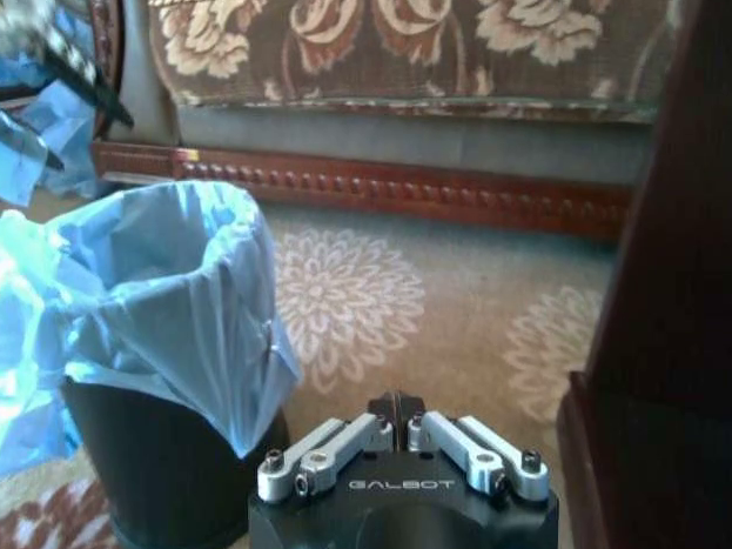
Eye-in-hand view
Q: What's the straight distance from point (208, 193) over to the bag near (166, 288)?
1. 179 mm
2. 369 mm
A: 1. 179 mm
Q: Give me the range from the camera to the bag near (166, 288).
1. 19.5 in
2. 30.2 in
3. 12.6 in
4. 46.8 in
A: 3. 12.6 in
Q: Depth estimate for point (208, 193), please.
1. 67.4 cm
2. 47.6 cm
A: 2. 47.6 cm
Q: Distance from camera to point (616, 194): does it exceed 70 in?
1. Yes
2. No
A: 2. No
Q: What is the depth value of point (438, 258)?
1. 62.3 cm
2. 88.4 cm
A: 2. 88.4 cm
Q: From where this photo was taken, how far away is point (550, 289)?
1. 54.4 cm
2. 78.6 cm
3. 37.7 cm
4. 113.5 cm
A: 2. 78.6 cm
